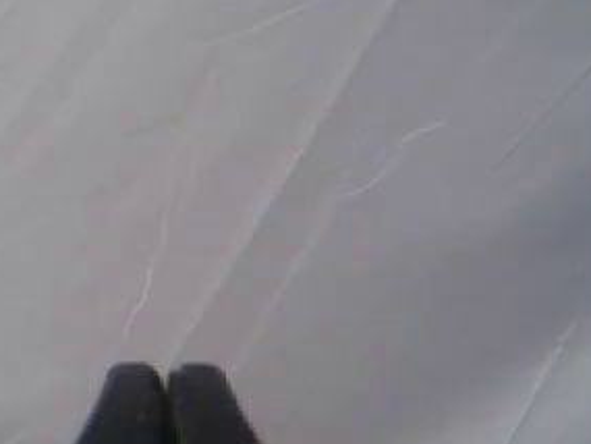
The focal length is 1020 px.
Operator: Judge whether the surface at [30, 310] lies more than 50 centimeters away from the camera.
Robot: yes
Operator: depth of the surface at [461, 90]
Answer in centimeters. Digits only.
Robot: 76.6
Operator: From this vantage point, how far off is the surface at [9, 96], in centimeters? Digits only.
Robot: 72.2
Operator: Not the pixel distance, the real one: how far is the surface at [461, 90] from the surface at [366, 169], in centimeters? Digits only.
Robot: 9.0
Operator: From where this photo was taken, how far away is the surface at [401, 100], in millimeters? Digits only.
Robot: 761
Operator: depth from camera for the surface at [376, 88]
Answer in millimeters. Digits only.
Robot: 759
